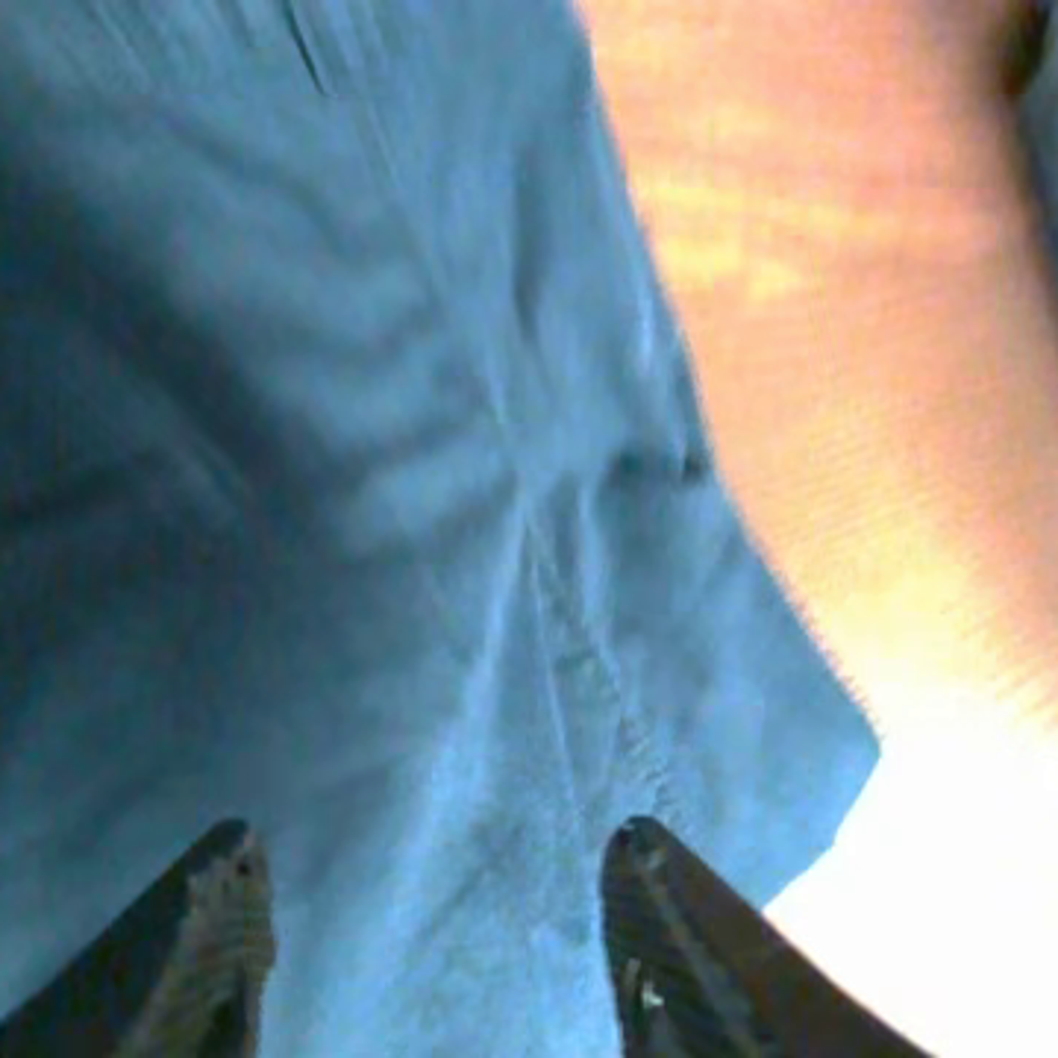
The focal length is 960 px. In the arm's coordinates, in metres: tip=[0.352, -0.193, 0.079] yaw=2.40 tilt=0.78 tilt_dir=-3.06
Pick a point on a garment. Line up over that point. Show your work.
Garment: at (110, 498)
Where the gripper would land: (151, 755)
Offset right in the image: about -0.009 m
Offset up in the image: about 0.046 m
Image right, in the arm's axes = (cos(yaw), sin(yaw)) = (cos(2.40), sin(2.40)) = (-0.737, 0.675)
Image up, in the arm's axes = (-sin(yaw), cos(yaw)) = (-0.675, -0.737)
Move = offset right * image right + offset up * image up = -0.009 * (-0.737, 0.675) + 0.046 * (-0.675, -0.737) = (-0.024, -0.040) m
New position = tip + move = (0.352, -0.193) + (-0.024, -0.040) = (0.328, -0.233) m
Distance to move = sqrt((-0.024)^2 + (-0.040)^2) = 0.047 m
Already lined up (within 0.02 m)? 0.047 >= 0.02, so no
